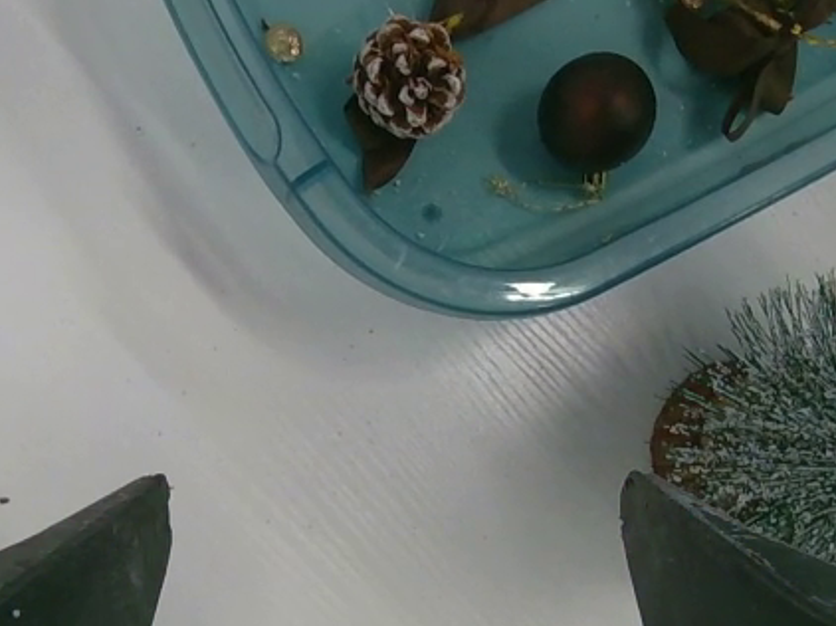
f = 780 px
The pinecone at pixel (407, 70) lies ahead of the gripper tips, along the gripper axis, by 201 millimeters.
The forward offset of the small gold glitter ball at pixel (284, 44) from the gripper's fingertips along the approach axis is 231 millimeters.
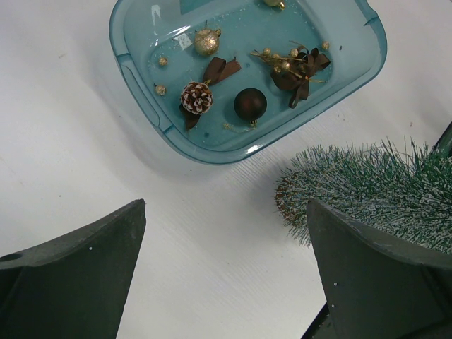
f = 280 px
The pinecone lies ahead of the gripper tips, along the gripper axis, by 231 millimeters.
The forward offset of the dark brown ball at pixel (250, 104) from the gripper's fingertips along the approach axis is 237 millimeters.
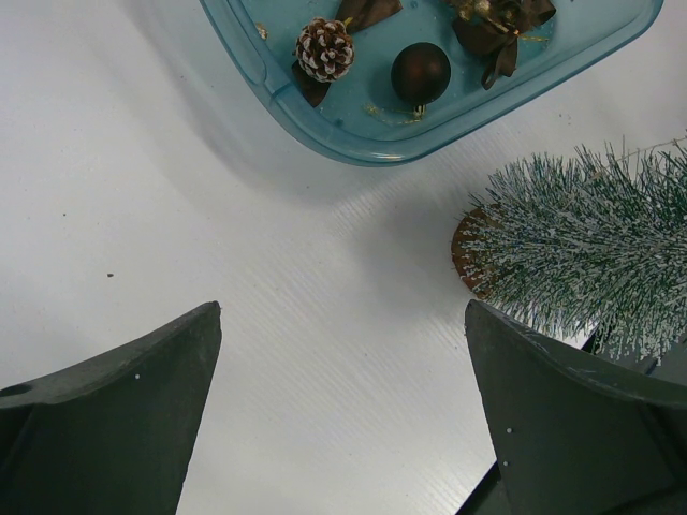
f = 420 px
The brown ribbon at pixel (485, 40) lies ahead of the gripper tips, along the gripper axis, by 294 millimeters.
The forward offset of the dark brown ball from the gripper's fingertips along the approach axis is 236 millimeters.
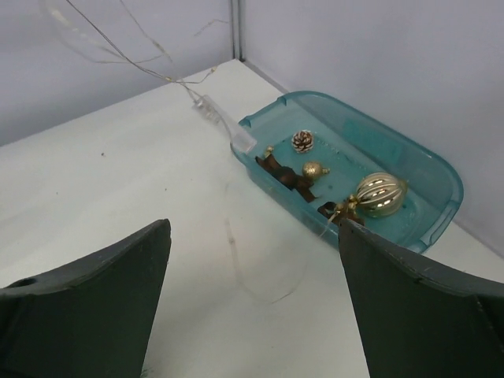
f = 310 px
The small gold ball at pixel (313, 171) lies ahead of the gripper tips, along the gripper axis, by 304 millimeters.
